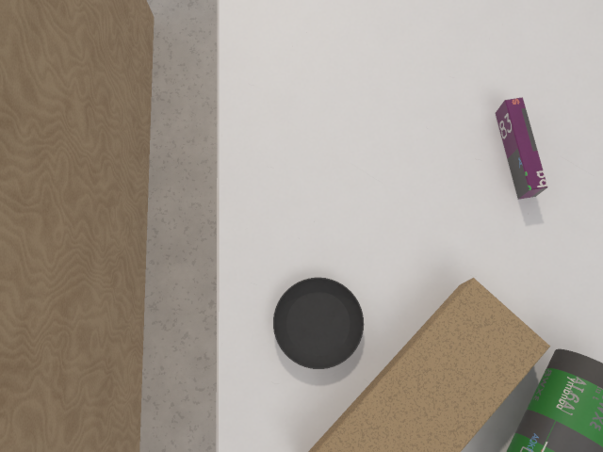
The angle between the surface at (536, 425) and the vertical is 28°.
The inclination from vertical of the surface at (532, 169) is 90°.
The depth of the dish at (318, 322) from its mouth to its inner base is 1.0 cm.
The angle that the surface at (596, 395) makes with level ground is 10°.
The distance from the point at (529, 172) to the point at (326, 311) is 18.6 cm.
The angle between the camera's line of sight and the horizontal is 76°.
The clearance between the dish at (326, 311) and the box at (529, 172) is 15.3 cm.
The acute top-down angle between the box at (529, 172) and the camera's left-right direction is 81°.
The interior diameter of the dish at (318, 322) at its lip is 6.5 cm.
